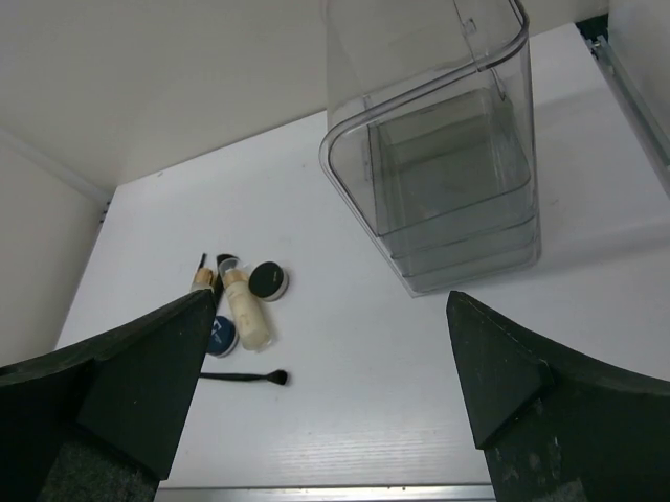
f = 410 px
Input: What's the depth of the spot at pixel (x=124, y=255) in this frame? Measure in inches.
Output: ~35.9 inches
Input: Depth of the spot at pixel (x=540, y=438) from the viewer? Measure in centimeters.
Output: ~7.9 centimeters
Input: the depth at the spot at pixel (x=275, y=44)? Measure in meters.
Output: ~0.751 meters
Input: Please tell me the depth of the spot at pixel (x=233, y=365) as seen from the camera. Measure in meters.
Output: ~0.642 meters
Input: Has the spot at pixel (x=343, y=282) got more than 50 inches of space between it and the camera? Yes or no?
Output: no
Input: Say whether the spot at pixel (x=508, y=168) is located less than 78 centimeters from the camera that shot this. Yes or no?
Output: yes
